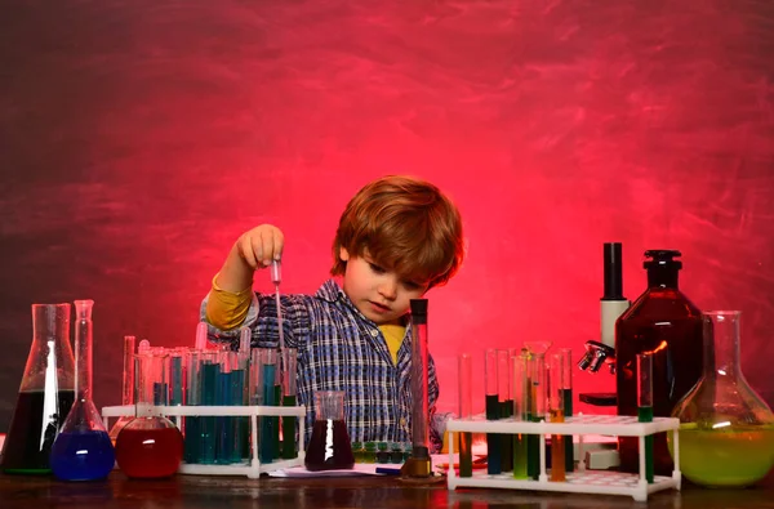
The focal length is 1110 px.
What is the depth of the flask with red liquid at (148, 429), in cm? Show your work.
Opposite edges: (149, 352), (149, 478)
Physical size ≈ 16.1 cm
Size in pixels = 478 - 352 = 126 px
Depth = focal length × physical size / size in pixels = 1110 × 16.1 / 126 = 141.8 cm
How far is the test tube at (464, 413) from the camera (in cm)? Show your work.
Opposite edges: (464, 353), (466, 477)
Physical size ≈ 14.7 cm
Size in pixels = √((466 - 464)² + (477 - 353)²) = 124 px
Depth = focal length × physical size / size in pixels = 1110 × 14.7 / 124 = 131.6 cm
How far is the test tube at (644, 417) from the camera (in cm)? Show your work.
Opposite edges: (647, 352), (648, 483)
Physical size ≈ 15.0 cm
Size in pixels = √((648 - 647)² + (483 - 352)²) = 131 px
Depth = focal length × physical size / size in pixels = 1110 × 15.0 / 131 = 127.1 cm
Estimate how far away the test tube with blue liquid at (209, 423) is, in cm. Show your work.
Opposite edges: (211, 361), (209, 462)
Physical size ≈ 13.4 cm
Size in pixels = √((211 - 209)² + (462 - 361)²) = 101 px
Depth = focal length × physical size / size in pixels = 1110 × 13.4 / 101 = 147.3 cm
